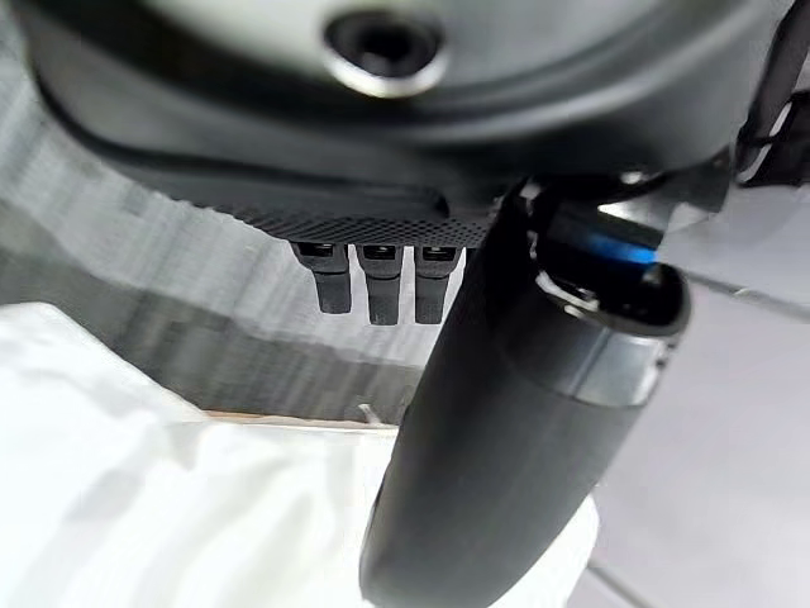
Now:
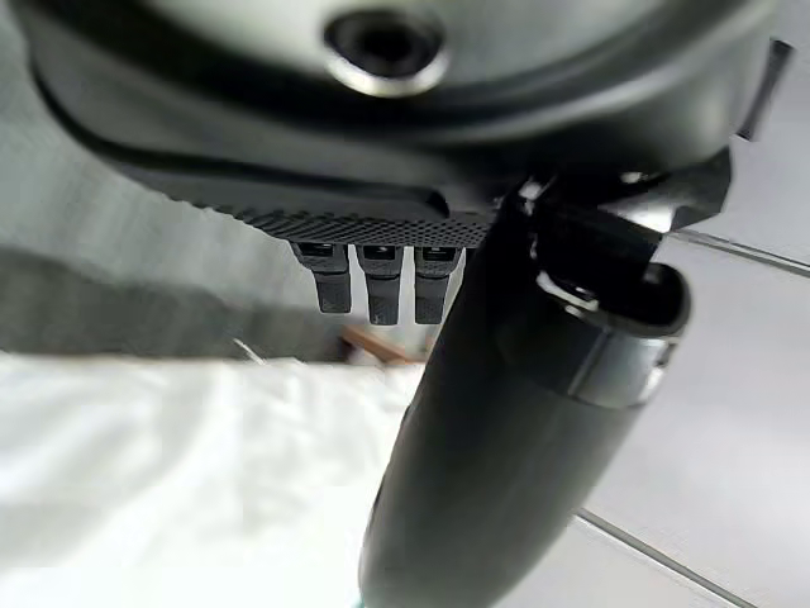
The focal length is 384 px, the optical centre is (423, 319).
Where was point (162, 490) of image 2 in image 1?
[330, 543]
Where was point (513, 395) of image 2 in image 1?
on the gripper
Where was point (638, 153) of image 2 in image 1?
on the gripper
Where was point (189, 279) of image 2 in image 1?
[315, 328]
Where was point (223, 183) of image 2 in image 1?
on the gripper
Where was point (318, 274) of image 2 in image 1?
on the gripper
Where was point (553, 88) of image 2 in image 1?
on the gripper
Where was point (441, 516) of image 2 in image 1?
on the gripper
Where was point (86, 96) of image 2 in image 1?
on the gripper
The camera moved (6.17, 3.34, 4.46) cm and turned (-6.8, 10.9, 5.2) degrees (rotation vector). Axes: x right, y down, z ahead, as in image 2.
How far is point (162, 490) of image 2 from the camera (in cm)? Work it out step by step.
Match in image 1: (330, 543)
Lens distortion: small
Corrected for the turn = (330, 543) rotated by (6.8, -10.9, -5.2) degrees = (276, 507)
Shift in x = 276 - 162 = 114 px
Pixels from centre = 276 - 423 = -147 px
Depth = (focal length * move right - pixels from centre * move ahead) / shift = (384 * 6.17 - (-147) * 4.46) / 114 = (2369.28 - (-655.62)) / 114 = 3024.9 / 114 = 26.5 cm
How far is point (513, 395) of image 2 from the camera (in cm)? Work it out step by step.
Match in image 1: it moves with the camera, so can't triangulate
Depth: about 5.8 cm
